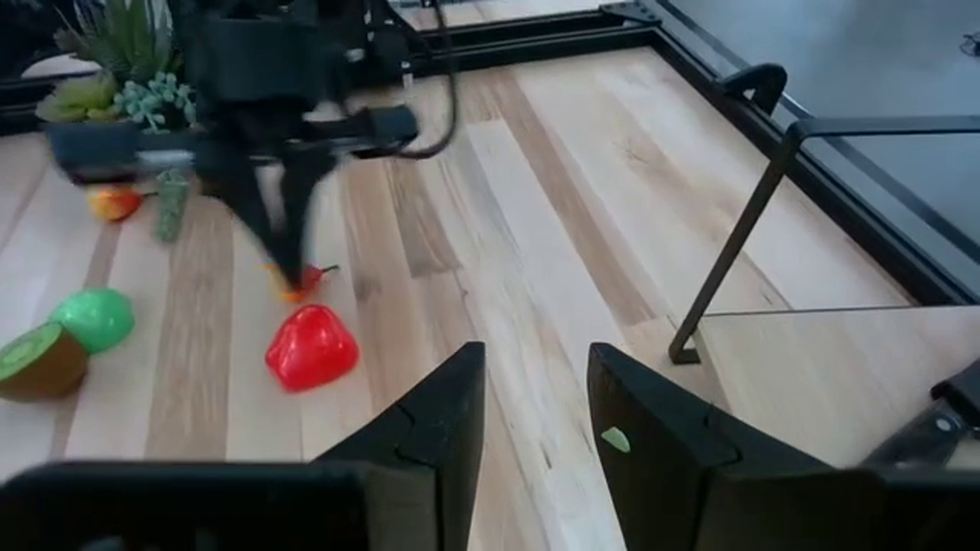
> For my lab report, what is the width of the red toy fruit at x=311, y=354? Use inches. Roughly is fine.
2 inches
